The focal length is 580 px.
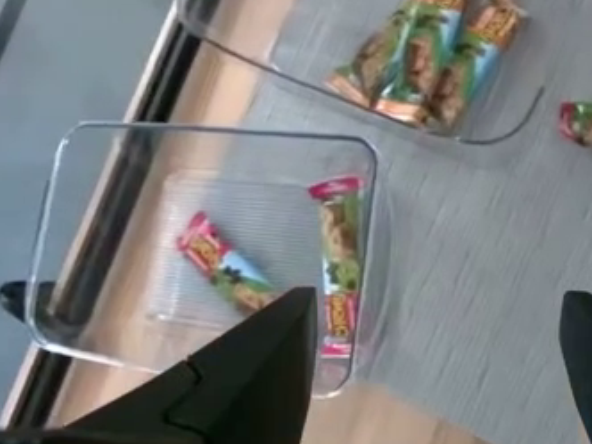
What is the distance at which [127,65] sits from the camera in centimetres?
167.9

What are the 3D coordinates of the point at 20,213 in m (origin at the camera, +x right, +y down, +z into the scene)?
(-0.747, -0.025, 1.741)

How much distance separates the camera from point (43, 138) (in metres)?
1.75

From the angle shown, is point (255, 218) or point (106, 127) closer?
point (255, 218)

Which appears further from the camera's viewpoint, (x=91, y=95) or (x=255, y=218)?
(x=91, y=95)

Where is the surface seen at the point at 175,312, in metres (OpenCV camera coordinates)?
(-0.095, 0.074, 0.492)

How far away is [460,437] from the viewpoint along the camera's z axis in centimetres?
39.0

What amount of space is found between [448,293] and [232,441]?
1.200 ft

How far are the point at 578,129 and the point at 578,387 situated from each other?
333mm

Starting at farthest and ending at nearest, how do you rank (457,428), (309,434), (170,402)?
(309,434) → (457,428) → (170,402)

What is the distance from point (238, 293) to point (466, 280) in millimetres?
173

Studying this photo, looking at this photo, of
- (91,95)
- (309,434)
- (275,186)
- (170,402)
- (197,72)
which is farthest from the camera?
(91,95)

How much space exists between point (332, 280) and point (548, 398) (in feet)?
0.57

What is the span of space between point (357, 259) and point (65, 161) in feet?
0.95

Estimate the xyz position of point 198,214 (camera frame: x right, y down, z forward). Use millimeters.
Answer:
(-75, -6, 483)

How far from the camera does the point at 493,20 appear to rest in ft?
1.34

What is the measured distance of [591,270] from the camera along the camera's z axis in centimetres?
37.2

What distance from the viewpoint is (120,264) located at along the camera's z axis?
52.1 centimetres

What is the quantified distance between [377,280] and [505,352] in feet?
0.35

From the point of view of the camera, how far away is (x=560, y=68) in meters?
0.40

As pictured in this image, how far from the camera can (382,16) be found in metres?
0.46

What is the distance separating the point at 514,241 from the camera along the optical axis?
396 millimetres

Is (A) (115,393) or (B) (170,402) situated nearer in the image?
(B) (170,402)
